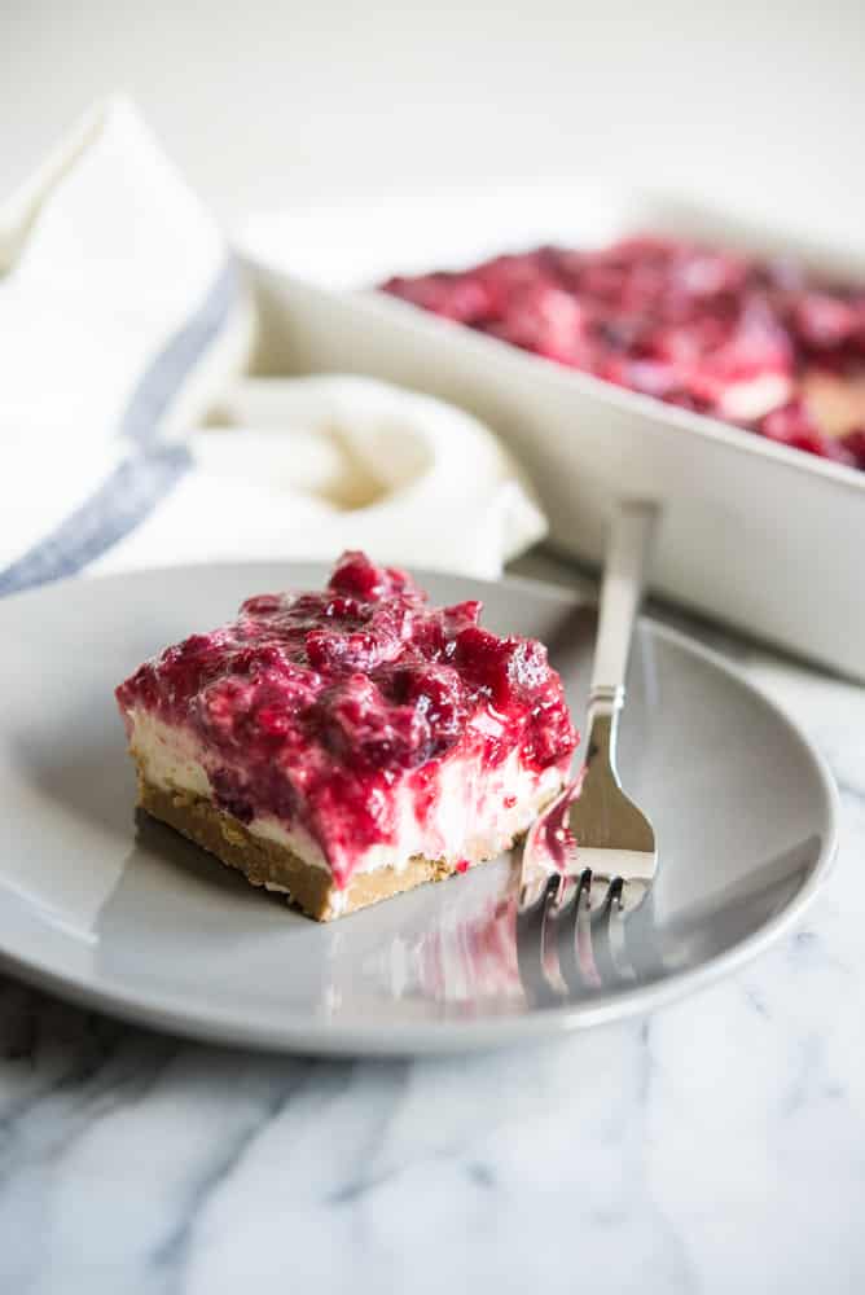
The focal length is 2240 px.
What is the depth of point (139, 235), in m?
0.64
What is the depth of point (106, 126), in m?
0.64
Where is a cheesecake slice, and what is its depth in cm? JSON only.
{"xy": [350, 740], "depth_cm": 42.6}
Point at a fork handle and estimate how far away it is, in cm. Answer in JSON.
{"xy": [620, 601], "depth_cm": 53.3}
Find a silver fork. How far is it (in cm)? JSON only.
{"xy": [596, 808], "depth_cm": 45.7}
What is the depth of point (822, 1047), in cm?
42.6
